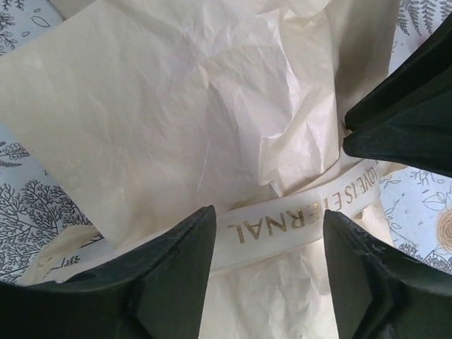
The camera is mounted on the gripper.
- the paper near 175,100 L/R: left
- the paper near 175,100 z distance from camera: 14.4cm
